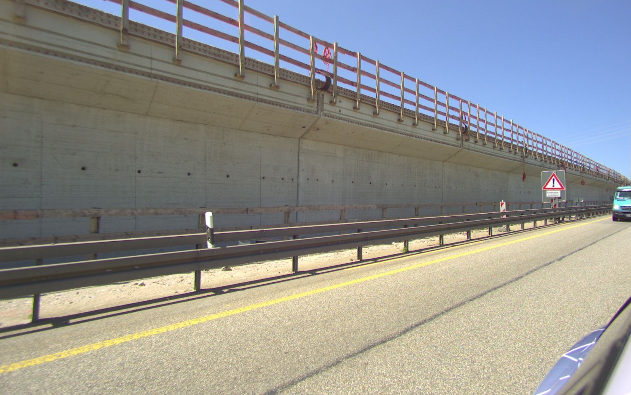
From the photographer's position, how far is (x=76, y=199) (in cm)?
714

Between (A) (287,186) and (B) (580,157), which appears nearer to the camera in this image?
(A) (287,186)

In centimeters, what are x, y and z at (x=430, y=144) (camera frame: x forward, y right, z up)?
(1513, 553, 222)

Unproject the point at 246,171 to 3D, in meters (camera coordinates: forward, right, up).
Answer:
(9.87, -1.96, 0.66)

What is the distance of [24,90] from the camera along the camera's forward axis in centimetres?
650

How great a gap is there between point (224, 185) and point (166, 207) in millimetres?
2575

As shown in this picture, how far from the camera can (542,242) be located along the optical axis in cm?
1087

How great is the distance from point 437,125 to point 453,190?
15.9ft

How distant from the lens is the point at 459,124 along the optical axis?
16.7 metres

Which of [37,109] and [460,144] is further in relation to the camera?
[460,144]

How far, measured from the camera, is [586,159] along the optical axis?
120ft

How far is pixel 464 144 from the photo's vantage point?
17.1m

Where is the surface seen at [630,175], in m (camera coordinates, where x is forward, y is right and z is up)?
(69.32, 67.90, 3.68)

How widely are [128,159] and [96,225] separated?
1.64 meters

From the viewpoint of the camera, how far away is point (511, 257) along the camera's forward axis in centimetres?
803

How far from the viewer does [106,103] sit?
738 centimetres

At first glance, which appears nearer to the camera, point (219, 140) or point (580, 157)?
point (219, 140)

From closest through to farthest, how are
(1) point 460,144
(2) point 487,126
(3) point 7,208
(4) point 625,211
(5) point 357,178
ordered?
(3) point 7,208 < (5) point 357,178 < (1) point 460,144 < (2) point 487,126 < (4) point 625,211

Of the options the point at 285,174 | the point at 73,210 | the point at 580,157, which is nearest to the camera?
the point at 73,210

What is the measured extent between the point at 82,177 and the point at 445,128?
14582mm

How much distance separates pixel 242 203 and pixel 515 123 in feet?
66.4

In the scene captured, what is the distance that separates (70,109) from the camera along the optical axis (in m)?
7.08

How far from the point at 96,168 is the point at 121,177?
53 cm
